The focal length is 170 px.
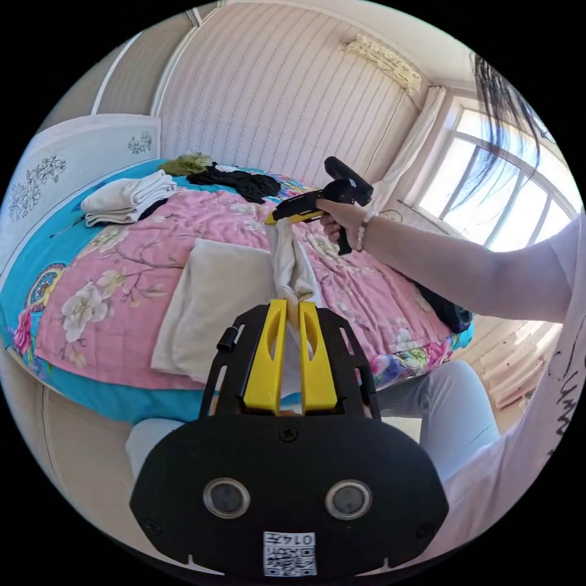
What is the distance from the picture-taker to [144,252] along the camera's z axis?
34.2cm

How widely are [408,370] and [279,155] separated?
2464 millimetres

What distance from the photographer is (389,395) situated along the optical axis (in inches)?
22.87

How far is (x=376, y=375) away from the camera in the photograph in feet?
1.242

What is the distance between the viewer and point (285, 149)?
5.515 ft

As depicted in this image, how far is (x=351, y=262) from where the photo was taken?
0.700 meters

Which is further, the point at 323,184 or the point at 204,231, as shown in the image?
the point at 323,184

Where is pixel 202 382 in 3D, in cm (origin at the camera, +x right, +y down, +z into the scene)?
(-14.3, 12.9, 22.3)

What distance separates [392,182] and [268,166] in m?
1.738

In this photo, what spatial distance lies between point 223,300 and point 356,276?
478 millimetres

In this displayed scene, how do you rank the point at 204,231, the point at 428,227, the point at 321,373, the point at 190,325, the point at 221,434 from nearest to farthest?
the point at 221,434, the point at 321,373, the point at 190,325, the point at 204,231, the point at 428,227

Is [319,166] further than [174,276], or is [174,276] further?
[319,166]

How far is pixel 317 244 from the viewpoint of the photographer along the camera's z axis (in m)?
0.735

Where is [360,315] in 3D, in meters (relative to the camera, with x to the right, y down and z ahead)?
(0.184, 0.048, 0.468)

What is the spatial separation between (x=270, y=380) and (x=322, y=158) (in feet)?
8.614

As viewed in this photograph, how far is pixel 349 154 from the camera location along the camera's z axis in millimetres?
1818

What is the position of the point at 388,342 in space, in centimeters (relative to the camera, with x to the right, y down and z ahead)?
(26.3, 12.5, 43.7)

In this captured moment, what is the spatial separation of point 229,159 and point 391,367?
2491 mm

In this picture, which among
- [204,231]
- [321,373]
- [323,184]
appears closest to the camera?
[321,373]

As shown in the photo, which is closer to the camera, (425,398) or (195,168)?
(425,398)

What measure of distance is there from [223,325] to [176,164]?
151.9cm

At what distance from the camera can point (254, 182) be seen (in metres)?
1.052

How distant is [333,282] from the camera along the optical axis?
55.1cm
